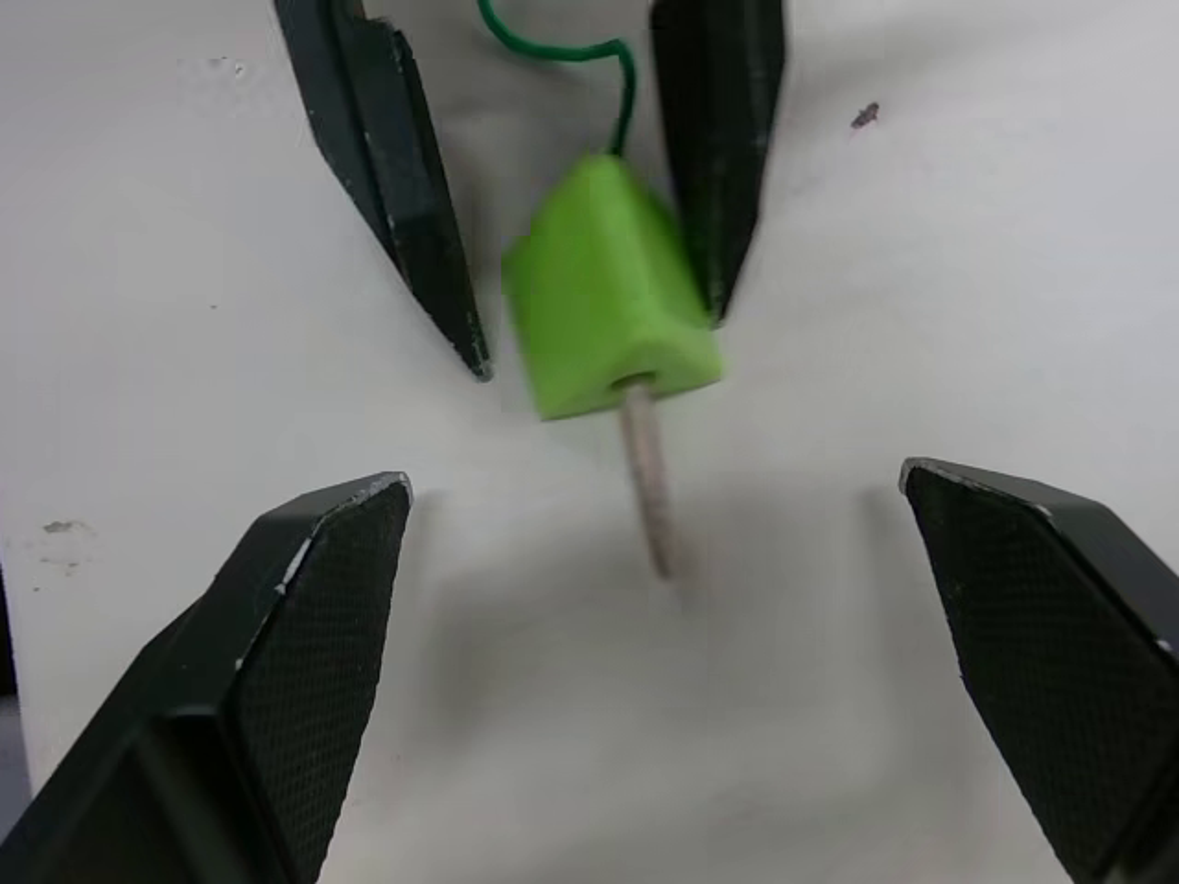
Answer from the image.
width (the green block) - 1.1 inches
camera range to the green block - 3.9 inches
